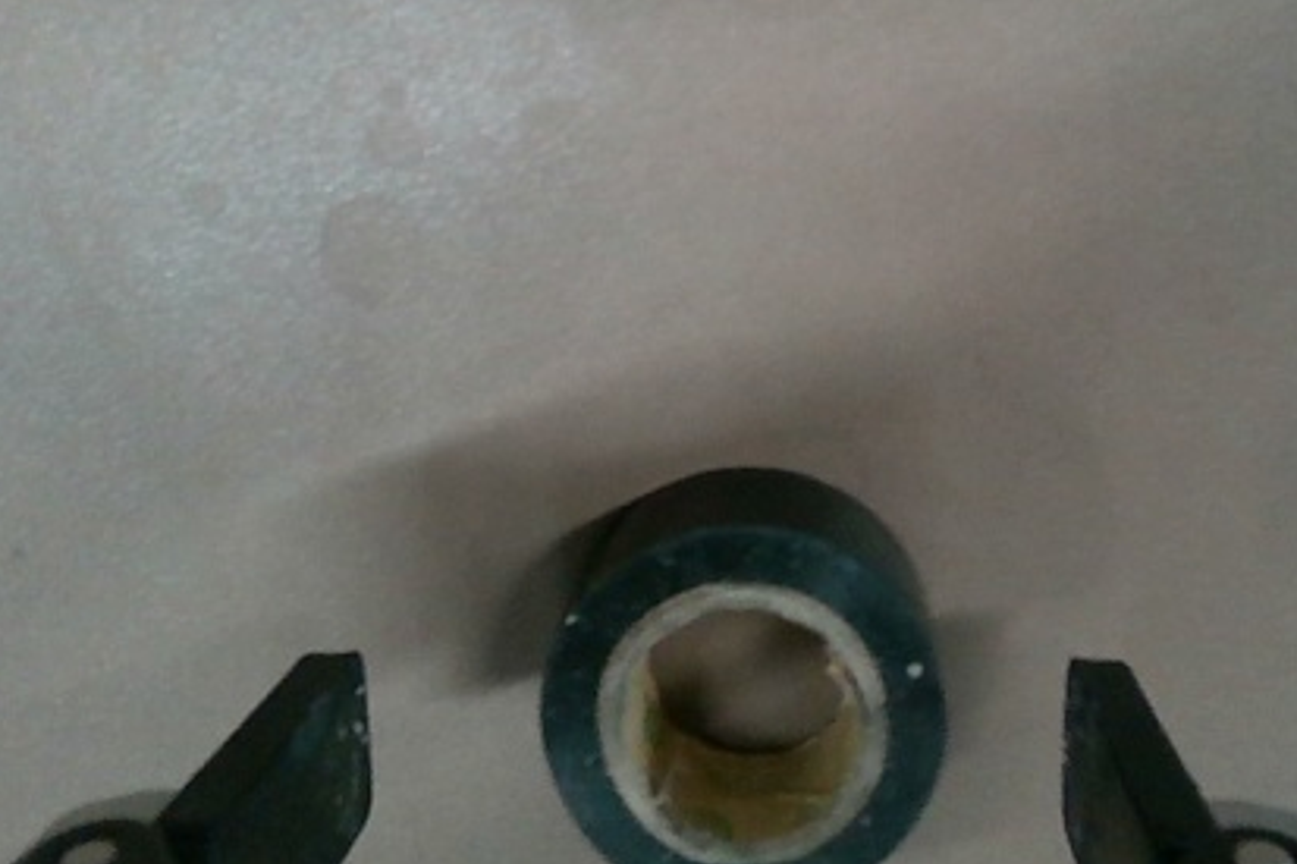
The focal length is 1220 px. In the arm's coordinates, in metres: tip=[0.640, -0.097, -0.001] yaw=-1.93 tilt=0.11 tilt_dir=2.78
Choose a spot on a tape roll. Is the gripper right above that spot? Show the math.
Tape roll: at (742, 689)
Going straight down, the gripper lands at: (715, 740)
Offset right in the image ≈ 0.004 m
Offset up in the image ≈ 0.007 m
Image right, in the arm's axes = (cos(yaw), sin(yaw)) = (cos(-1.93), sin(-1.93)) = (-0.352, -0.936)
Image up, in the arm's axes = (-sin(yaw), cos(yaw)) = (0.936, -0.352)
Move = offset right × image right + offset up × image up = 0.004 × (-0.352, -0.936) + 0.007 × (0.936, -0.352) = (0.005, -0.006) m
New position = tip + move = (0.640, -0.097) + (0.005, -0.006) = (0.645, -0.103) m
Length of the move = √(0.005² + (-0.006)²) = 0.008 m
Lined up (within 0.02 m)? 0.008 < 0.02, so yes
